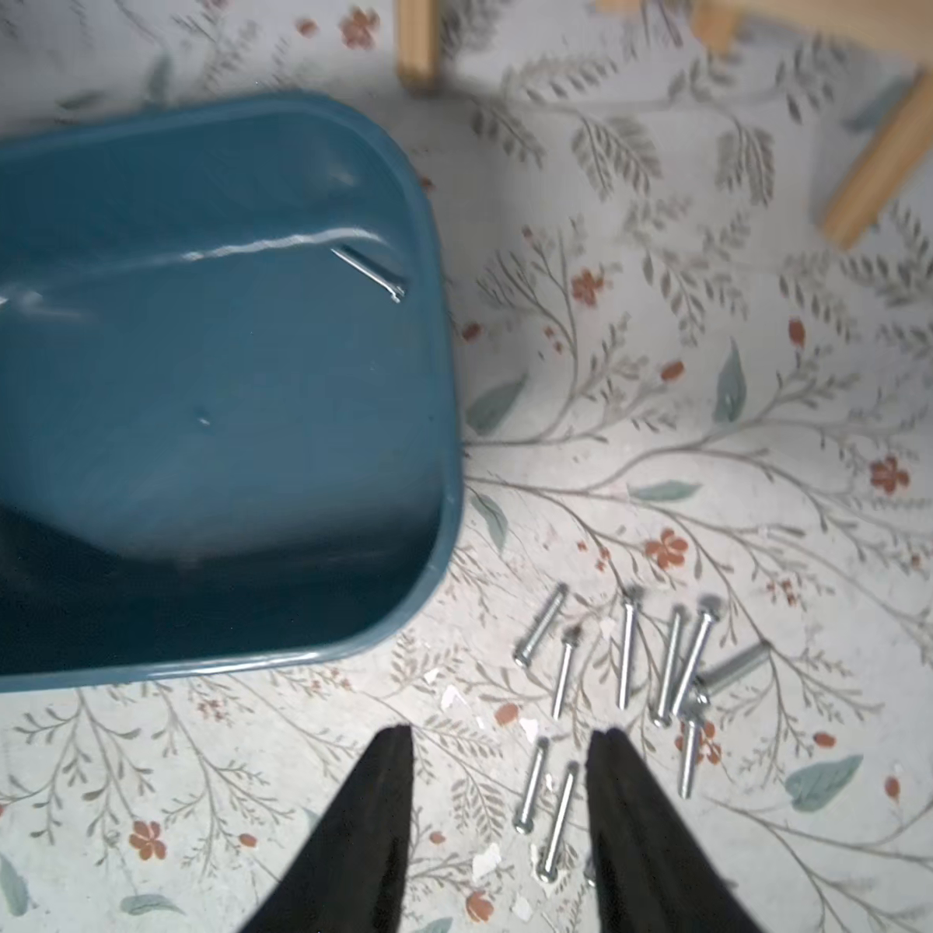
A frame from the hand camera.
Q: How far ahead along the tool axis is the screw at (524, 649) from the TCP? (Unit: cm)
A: 10.1 cm
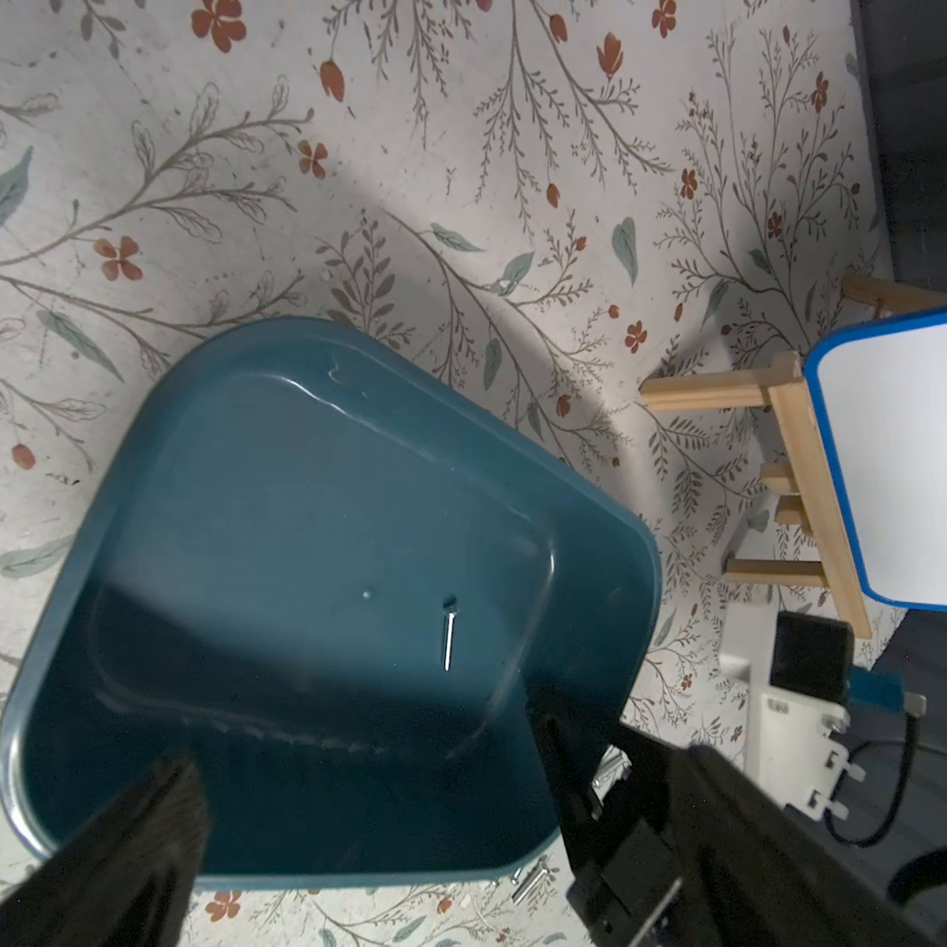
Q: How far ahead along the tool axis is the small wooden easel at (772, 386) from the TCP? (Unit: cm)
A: 17.3 cm
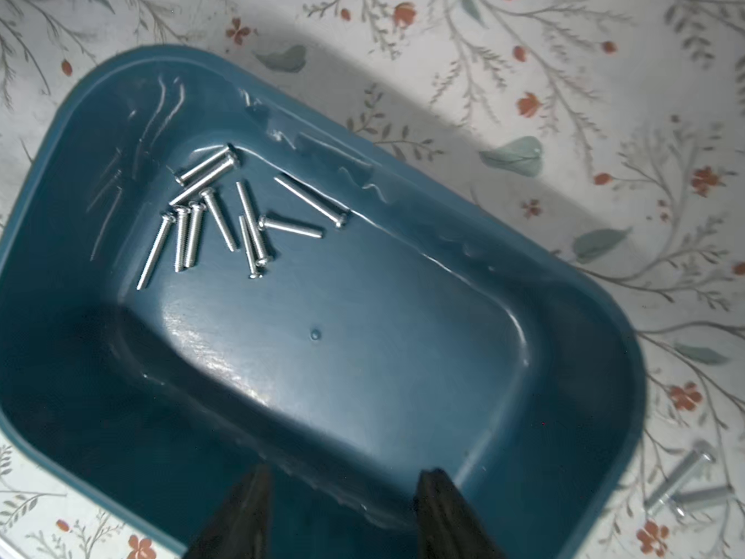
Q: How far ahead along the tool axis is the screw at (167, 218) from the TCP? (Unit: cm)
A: 12.5 cm
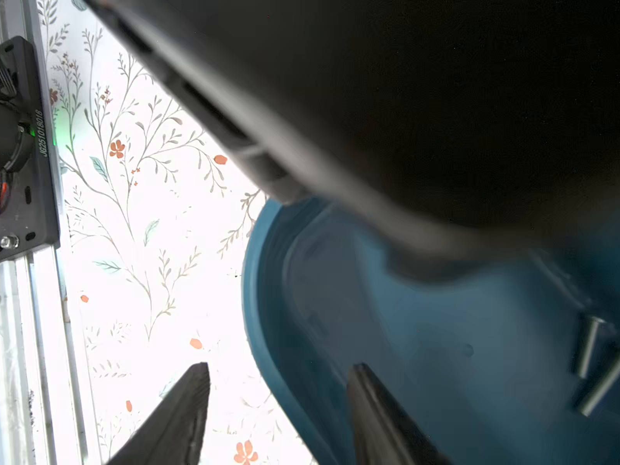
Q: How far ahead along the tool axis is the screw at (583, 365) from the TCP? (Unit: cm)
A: 3.9 cm
